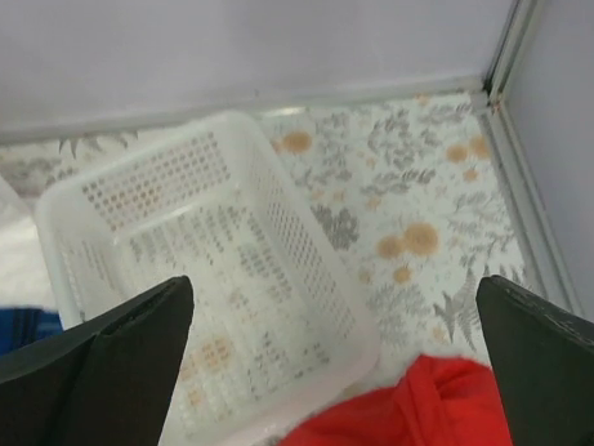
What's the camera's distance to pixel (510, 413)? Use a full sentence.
The range from the camera to pixel (510, 413) is 0.12 m.
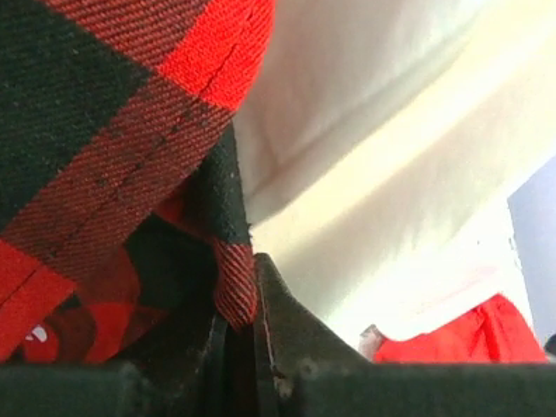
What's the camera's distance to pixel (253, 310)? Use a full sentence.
The range from the camera to pixel (253, 310) is 0.10 m.
